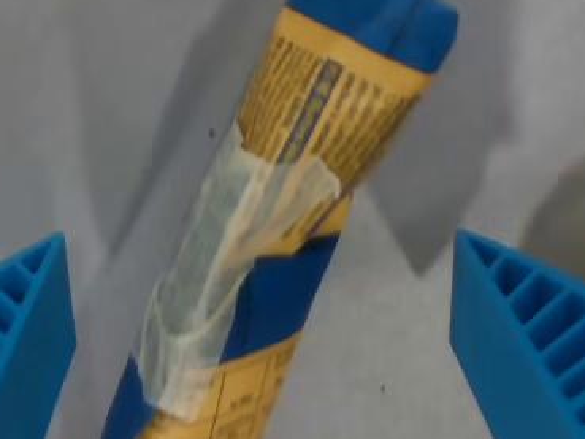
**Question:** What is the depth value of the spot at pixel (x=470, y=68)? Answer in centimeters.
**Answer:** 20.2 cm

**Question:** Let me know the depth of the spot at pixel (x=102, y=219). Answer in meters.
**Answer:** 0.211 m

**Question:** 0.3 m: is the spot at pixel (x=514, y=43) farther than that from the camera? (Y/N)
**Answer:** N

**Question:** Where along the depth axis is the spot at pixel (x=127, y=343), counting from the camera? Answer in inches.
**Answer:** 8.7 in

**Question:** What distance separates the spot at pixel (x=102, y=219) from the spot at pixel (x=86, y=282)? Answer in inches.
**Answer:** 0.6 in

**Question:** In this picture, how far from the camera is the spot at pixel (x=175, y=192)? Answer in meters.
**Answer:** 0.209 m

